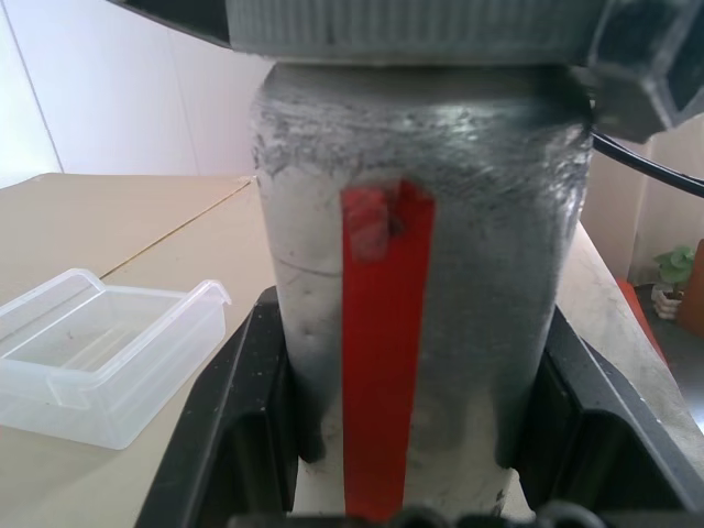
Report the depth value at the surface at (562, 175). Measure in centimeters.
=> It's about 5.4 centimeters away.
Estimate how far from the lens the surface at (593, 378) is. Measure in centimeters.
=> Somewhere near 6.2 centimeters.
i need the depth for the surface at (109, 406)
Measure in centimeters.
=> Estimated at 18.2 centimeters.
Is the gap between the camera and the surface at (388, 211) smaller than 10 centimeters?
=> Yes
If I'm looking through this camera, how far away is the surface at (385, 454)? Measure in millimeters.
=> Around 67 millimeters.
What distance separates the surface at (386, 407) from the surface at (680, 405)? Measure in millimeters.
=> The distance is about 193 millimeters.
